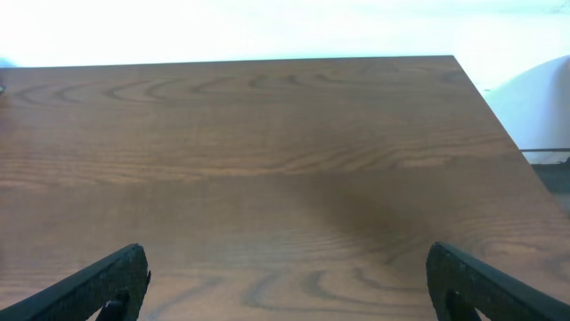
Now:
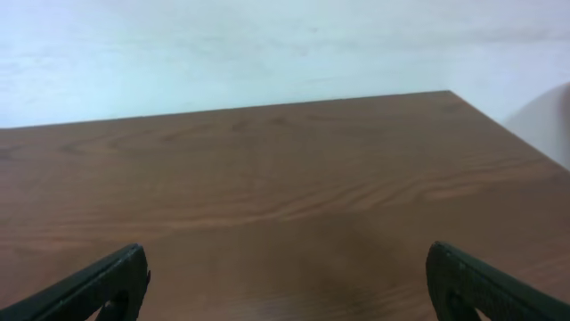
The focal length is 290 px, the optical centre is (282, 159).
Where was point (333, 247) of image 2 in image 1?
[322, 198]
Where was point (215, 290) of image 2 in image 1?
[238, 221]
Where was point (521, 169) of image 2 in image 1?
[483, 146]
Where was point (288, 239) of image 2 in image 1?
[290, 189]
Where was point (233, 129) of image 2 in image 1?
[250, 84]
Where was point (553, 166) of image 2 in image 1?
[510, 145]
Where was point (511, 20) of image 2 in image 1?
out of view
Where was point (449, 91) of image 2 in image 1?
[452, 56]
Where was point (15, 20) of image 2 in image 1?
out of view
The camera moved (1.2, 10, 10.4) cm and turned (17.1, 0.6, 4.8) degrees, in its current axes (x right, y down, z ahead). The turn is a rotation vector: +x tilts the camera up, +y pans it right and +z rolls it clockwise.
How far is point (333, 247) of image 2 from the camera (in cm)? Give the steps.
In image 1: (322, 198)
Lens distortion: small
Without the rotation = (322, 198) rotated by (-17.1, -0.6, -4.8) degrees = (330, 289)
Disparity in y = 289 - 247 = 42 px
Pixels from centre = 289 - 159 = 130 px
Depth = (focal length * move down - pixels from centre * move ahead) / disparity = (290 * 10 - 130 * 10.4) / 42 = (2900 - 1352) / 42 = 1548 / 42 = 36.9 cm
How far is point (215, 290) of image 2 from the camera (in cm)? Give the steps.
In image 1: (238, 221)
Lens distortion: small
Without the rotation = (238, 221) rotated by (-17.1, -0.6, -4.8) degrees = (239, 325)
Disparity in y = 325 - 290 = 35 px
Pixels from centre = 325 - 159 = 166 px
Depth = (focal length * move down - pixels from centre * move ahead) / disparity = (290 * 10 - 166 * 10.4) / 35 = (2900 - 1726.4) / 35 = 1173.6 / 35 = 33.5 cm
